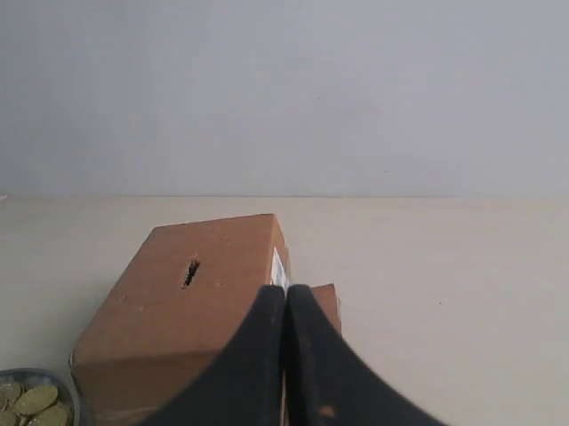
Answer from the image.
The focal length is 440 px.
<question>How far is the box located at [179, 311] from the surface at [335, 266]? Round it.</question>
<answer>Approximately 26 cm.</answer>
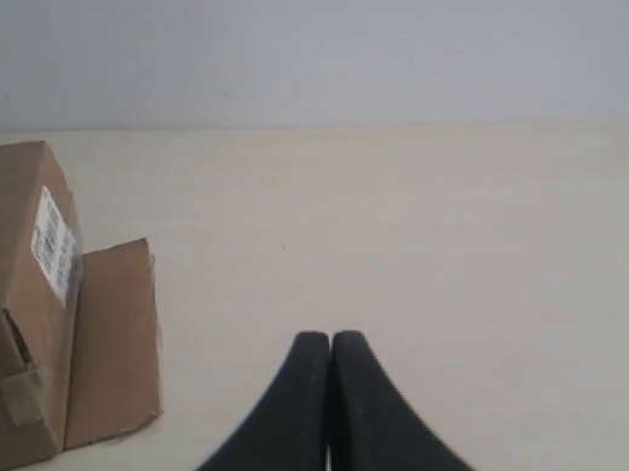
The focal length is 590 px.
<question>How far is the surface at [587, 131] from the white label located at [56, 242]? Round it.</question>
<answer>Approximately 55 cm.</answer>
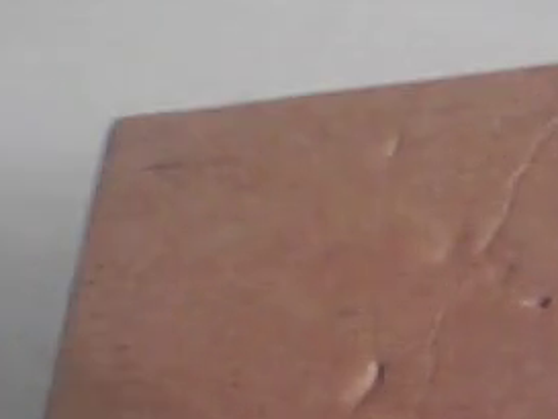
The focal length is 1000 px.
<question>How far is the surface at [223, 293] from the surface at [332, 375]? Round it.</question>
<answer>Approximately 3 cm.</answer>
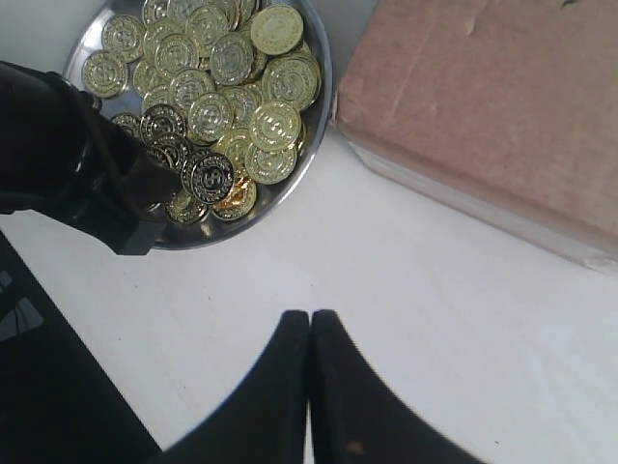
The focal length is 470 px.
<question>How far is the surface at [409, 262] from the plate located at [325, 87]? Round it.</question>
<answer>Approximately 11 cm.</answer>
